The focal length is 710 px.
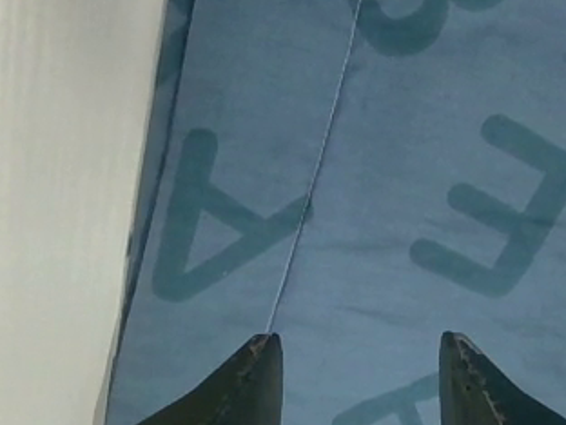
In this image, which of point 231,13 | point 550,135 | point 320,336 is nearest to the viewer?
point 231,13

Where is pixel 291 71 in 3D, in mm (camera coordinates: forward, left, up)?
(220, -3, 43)

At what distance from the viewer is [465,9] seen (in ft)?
0.710

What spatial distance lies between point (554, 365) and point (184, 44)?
18.2 cm

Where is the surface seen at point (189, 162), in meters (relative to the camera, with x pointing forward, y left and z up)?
(0.227, 0.029, 0.015)

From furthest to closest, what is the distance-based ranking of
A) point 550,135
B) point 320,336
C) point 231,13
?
point 320,336 → point 550,135 → point 231,13

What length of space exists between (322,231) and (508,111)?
73mm

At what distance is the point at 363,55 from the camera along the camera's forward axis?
219 millimetres

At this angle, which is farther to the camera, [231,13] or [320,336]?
[320,336]

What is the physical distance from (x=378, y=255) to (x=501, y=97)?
67 mm

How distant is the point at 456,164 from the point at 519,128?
2.4 centimetres

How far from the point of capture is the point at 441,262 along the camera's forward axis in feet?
0.809

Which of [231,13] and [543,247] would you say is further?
[543,247]

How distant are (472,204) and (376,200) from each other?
34 mm

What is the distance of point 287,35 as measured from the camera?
0.708 feet

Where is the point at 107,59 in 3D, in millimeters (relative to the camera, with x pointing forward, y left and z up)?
(217, 51, 45)

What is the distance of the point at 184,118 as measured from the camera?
222 millimetres

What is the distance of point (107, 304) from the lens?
0.806 ft

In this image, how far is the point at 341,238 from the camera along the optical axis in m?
0.241

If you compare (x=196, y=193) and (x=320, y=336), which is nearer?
(x=196, y=193)

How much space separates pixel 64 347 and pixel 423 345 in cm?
12.8

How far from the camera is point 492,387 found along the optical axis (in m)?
0.106

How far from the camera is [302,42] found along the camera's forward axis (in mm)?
217
